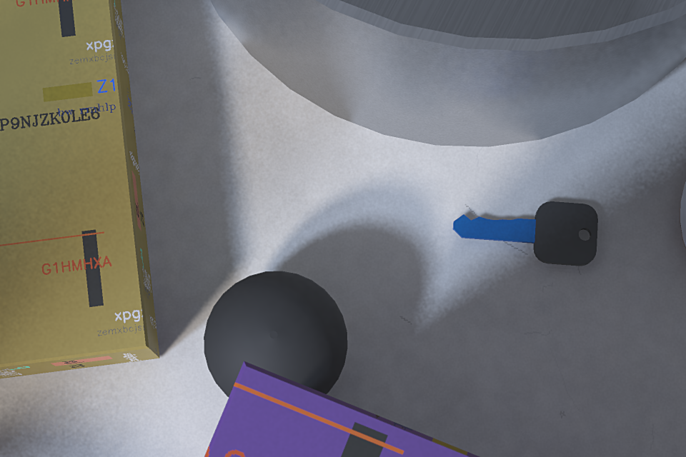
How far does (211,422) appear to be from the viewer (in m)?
0.479

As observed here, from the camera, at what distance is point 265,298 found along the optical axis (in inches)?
17.57

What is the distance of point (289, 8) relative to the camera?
0.405 meters

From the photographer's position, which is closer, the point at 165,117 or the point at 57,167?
the point at 57,167

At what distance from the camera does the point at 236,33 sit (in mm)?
495

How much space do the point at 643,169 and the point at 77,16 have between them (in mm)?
183

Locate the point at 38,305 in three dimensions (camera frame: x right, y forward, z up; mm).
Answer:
(-89, 453, -22)

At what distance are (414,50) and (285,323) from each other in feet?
0.308

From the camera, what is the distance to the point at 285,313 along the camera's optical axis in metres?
0.444

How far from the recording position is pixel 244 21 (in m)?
0.462

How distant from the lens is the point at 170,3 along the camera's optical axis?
19.81 inches

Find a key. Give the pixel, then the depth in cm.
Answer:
(542,232), 48.8 cm

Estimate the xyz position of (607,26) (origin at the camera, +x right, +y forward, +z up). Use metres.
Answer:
(0.085, 0.499, 0.065)

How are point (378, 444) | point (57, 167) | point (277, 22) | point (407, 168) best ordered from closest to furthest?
point (378, 444) → point (277, 22) → point (57, 167) → point (407, 168)

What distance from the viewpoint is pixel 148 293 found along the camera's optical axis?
0.471m

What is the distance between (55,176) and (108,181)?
0.63 inches

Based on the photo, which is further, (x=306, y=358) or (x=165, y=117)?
(x=165, y=117)

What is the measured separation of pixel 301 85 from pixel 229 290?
0.071 meters
